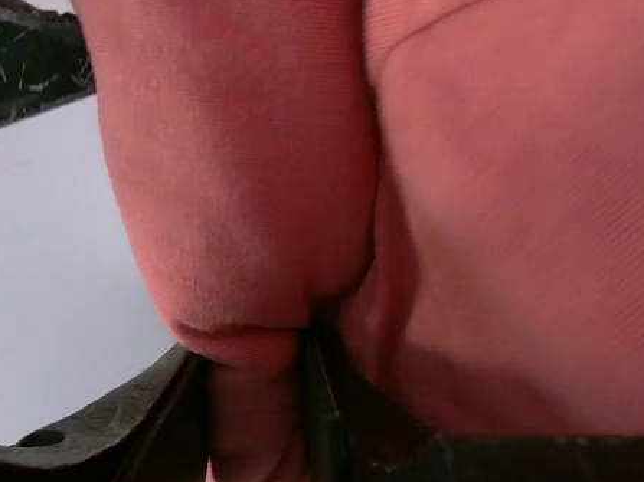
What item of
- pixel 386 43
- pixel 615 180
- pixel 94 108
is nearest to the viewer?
pixel 615 180

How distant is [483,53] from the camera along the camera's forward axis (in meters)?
0.081

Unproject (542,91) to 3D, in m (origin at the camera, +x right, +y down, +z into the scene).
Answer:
(0.028, -0.019, 0.075)

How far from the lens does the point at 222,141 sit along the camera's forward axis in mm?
100

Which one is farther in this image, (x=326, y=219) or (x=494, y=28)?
(x=326, y=219)

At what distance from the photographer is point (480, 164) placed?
0.276 feet

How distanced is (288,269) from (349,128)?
1.15 inches

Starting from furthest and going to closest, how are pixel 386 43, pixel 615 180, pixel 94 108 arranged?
pixel 94 108 → pixel 386 43 → pixel 615 180

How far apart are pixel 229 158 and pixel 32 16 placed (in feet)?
0.137

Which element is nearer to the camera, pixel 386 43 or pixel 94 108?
pixel 386 43

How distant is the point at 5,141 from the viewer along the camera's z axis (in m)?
0.536

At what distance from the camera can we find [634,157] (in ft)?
0.223

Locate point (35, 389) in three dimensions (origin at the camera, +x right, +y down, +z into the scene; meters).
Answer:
(-0.324, 0.168, 0.611)

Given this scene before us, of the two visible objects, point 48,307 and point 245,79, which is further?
point 48,307

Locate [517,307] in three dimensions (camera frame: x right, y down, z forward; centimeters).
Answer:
(2.8, 1.0, 8.3)

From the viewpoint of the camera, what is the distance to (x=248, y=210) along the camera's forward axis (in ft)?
0.345

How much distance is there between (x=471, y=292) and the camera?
90mm

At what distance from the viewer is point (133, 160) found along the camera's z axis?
4.11 inches

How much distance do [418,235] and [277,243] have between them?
2.7 centimetres

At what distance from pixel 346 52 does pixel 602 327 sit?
0.059 metres

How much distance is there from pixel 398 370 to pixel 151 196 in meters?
0.059

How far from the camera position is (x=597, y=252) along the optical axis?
0.073m

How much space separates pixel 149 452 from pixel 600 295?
0.205 feet
